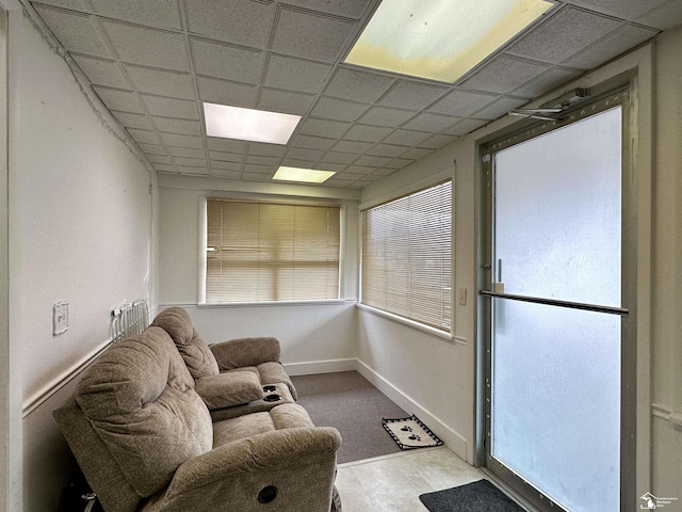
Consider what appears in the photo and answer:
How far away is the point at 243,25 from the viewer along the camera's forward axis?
4.28ft

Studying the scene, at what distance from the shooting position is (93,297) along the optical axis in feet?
6.15

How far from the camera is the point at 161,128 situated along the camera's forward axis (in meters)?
2.35

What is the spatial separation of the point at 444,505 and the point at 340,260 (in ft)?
9.66

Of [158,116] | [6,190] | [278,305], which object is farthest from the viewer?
[278,305]

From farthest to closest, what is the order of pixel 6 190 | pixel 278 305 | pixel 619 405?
pixel 278 305, pixel 619 405, pixel 6 190

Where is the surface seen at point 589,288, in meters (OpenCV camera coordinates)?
(1.25, 0.16, 1.73)

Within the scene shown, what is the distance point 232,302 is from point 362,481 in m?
2.51

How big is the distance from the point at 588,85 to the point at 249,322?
3746mm

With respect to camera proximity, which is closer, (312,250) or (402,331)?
(402,331)

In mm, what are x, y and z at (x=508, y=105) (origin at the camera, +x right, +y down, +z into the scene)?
(986, -886, 2021)

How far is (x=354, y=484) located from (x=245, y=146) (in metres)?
2.55

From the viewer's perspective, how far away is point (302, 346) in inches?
172

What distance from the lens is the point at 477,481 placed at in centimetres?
226

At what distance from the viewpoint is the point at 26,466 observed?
4.02 ft

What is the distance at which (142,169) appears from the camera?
299 centimetres

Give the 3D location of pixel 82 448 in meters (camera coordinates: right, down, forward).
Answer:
(-0.93, 0.69, 1.23)

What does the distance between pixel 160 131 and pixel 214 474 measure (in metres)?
2.17

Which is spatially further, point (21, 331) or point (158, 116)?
point (158, 116)

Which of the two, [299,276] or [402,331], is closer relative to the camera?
[402,331]

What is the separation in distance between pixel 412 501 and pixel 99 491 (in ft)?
5.47

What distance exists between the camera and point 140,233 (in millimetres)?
2938

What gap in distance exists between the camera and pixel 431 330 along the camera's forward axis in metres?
2.96
